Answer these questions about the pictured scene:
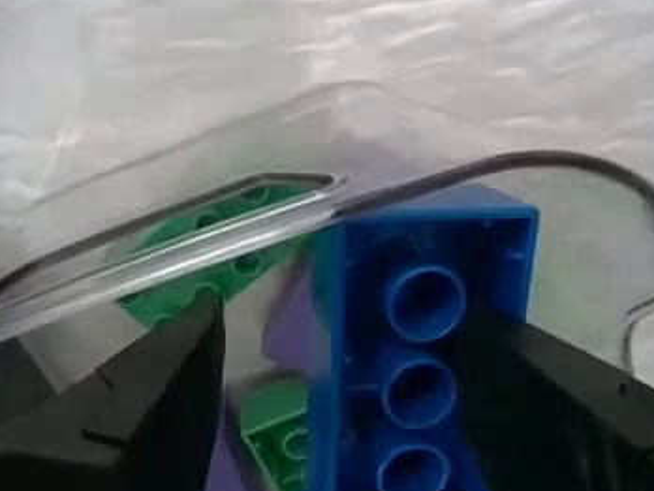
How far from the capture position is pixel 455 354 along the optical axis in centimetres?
10.1

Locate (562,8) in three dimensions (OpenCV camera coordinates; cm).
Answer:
(7.0, -7.1, 18.6)

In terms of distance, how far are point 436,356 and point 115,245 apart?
5.11 inches

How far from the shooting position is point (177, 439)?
76 millimetres

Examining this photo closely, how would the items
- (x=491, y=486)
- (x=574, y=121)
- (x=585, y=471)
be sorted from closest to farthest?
1. (x=585, y=471)
2. (x=491, y=486)
3. (x=574, y=121)

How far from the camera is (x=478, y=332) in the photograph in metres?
0.092

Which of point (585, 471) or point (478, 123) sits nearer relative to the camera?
point (585, 471)

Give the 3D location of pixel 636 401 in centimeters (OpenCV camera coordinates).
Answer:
(3.3, 1.7, 7.0)

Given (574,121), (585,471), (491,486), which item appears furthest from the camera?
(574,121)

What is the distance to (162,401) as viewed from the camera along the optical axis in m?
0.069

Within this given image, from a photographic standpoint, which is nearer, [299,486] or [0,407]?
[0,407]

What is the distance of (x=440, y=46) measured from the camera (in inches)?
7.28

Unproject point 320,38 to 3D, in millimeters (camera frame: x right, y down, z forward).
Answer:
(-2, -61, 178)

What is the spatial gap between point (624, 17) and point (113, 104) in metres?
0.157

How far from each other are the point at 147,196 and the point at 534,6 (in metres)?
0.132

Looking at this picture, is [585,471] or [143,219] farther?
[143,219]

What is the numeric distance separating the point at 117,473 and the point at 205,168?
5.58 inches

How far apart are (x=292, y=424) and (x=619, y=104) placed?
0.149 m

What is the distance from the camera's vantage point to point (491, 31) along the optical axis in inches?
7.30

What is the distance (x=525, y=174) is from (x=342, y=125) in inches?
2.54

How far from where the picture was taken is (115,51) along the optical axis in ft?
0.557

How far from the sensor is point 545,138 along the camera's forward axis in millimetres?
204

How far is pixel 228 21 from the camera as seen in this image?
0.171 metres
